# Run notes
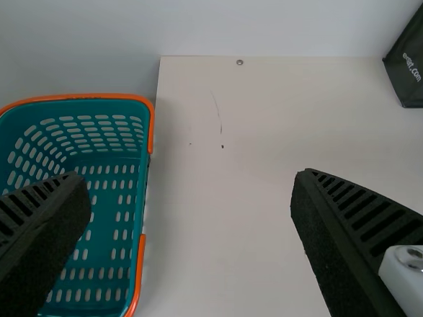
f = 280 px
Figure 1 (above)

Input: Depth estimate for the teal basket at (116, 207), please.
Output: It's roughly 59.6 centimetres from the lens.
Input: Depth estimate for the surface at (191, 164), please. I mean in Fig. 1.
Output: Around 48.8 centimetres.
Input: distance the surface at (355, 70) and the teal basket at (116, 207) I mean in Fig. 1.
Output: Just about 58.4 centimetres.
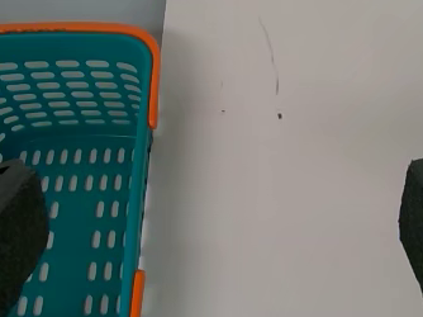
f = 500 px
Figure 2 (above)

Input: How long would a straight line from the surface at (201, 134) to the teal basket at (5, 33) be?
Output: Close to 22.8 centimetres.
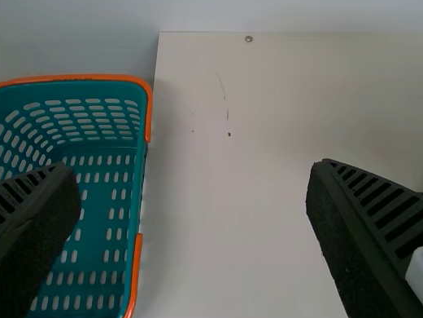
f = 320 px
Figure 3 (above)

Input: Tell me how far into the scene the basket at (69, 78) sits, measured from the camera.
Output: The depth is 50.7 centimetres.
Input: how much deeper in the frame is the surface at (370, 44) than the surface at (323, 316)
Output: Something like 18.7 centimetres.
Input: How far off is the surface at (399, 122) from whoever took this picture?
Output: Around 50.8 centimetres.
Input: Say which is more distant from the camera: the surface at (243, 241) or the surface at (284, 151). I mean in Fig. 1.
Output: That would be the surface at (284, 151).
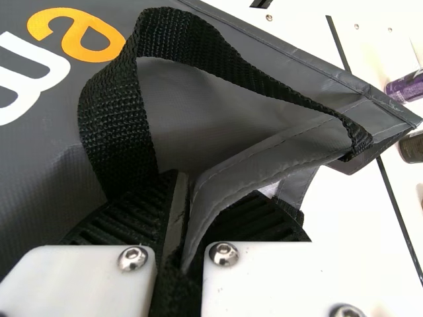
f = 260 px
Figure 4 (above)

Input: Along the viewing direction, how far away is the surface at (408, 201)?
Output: I'd say 50.6 centimetres.
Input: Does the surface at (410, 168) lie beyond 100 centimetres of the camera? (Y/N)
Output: N
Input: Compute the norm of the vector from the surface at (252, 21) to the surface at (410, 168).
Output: That's roughly 44.4 centimetres.
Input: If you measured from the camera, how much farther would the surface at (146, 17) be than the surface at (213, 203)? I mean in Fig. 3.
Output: I'd say 12.1 centimetres.
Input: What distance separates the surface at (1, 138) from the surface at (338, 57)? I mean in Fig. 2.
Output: About 42.4 centimetres apart.
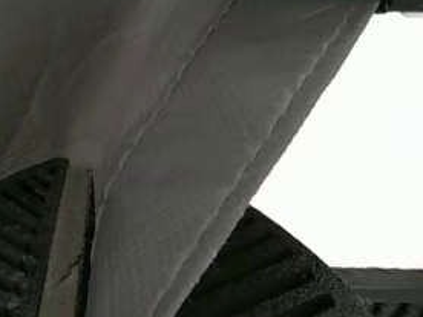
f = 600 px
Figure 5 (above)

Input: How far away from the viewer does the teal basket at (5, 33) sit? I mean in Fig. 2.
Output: 52.2 centimetres from the camera.
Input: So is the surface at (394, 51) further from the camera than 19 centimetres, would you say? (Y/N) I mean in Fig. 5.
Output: Y
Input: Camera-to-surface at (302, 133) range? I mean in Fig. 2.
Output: Somewhere near 48.7 centimetres.
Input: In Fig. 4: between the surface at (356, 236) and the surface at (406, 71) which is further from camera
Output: I think the surface at (406, 71).
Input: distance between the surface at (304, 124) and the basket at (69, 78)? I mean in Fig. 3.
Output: I'd say 38.7 centimetres.
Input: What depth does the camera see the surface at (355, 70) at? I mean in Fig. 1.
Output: 58.9 centimetres, roughly.
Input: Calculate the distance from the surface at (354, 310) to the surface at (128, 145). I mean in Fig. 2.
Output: I'd say 36.5 centimetres.
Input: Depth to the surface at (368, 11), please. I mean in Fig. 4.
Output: About 60.7 centimetres from the camera.
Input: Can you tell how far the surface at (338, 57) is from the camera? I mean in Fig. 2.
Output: It's 52.1 centimetres away.
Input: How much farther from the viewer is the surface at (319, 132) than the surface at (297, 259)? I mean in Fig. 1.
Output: Depth difference is 10.1 centimetres.
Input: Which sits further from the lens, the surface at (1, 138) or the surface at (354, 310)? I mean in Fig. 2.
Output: The surface at (1, 138) is deeper.
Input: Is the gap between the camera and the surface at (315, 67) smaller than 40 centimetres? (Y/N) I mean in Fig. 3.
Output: N
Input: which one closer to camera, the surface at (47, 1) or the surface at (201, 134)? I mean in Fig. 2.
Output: That's the surface at (201, 134).
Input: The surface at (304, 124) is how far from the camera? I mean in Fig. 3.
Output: 50.8 centimetres from the camera.
